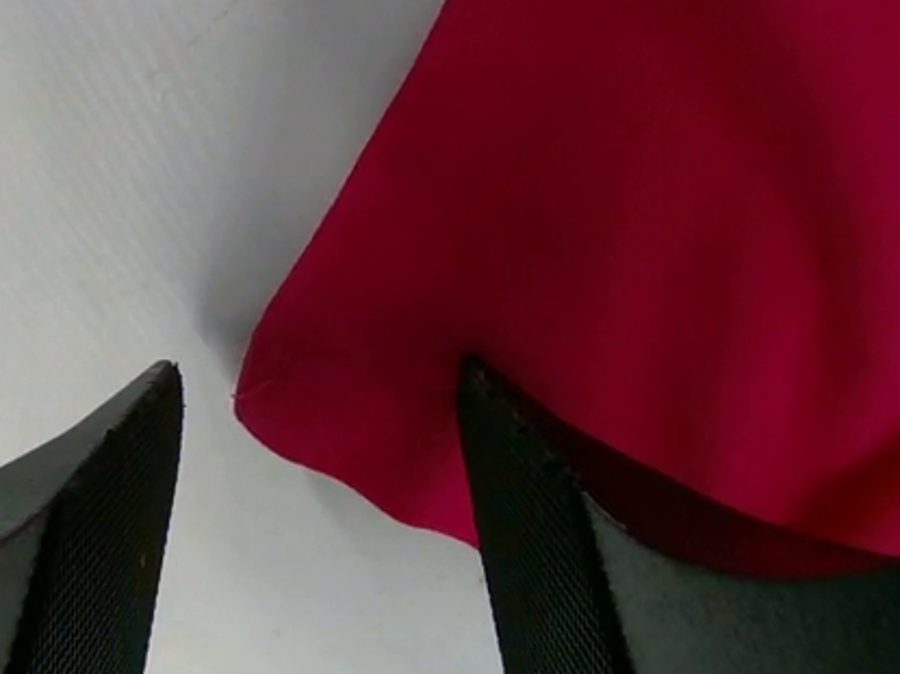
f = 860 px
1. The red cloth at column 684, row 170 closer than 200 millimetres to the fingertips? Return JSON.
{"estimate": true}
